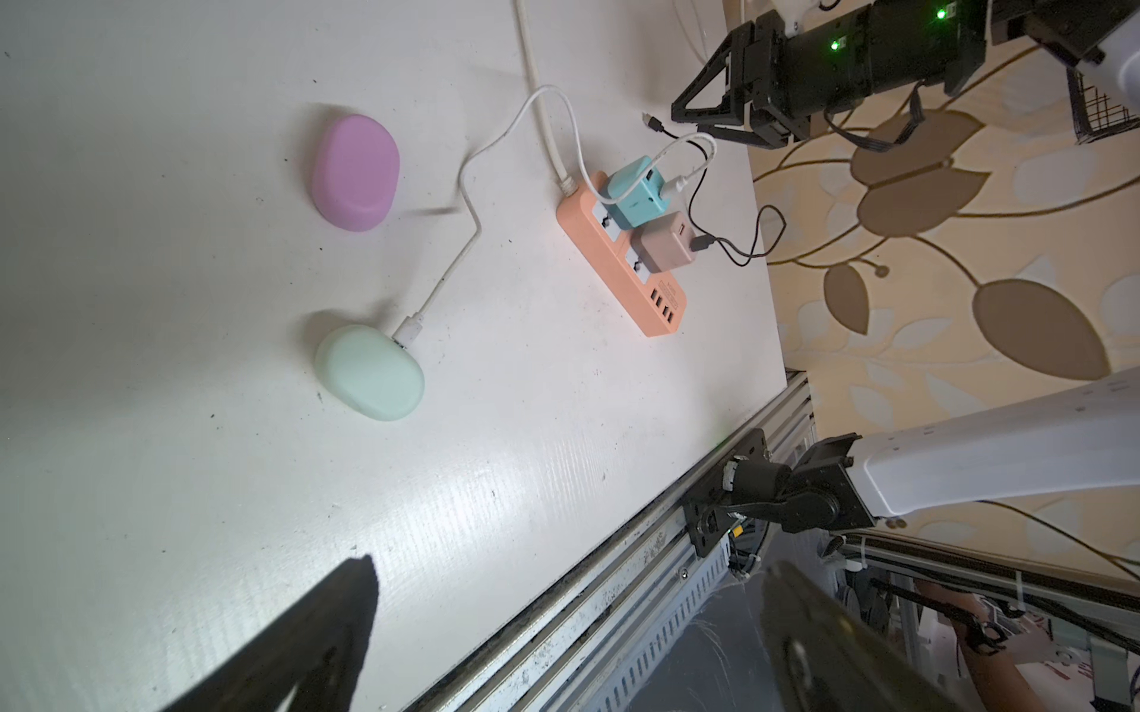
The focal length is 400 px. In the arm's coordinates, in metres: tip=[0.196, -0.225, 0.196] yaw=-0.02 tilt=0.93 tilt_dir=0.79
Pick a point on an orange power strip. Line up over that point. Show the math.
Orange power strip: pixel (651, 295)
Where the gripper would land: (353, 487)
Gap right in the picture ~ 0.240 m
Gap up in the picture ~ 0.147 m
Picture right, in the arm's axes = (cos(yaw), sin(yaw)) = (cos(-0.02), sin(-0.02)) = (1.000, -0.020)
Picture up, in the arm's axes = (-sin(yaw), cos(yaw)) = (0.020, 1.000)
Move = gap right * picture right + gap up * picture up = 0.240 * (1.000, -0.020) + 0.147 * (0.020, 1.000) = (0.243, 0.142) m
Goal = tip + move = (0.196, -0.225) + (0.243, 0.142) = (0.439, -0.083) m
Length of the move = sqrt(0.243**2 + 0.142**2) = 0.281 m
Lined up before moving (within 0.02 m)? 0.281 >= 0.02, so no
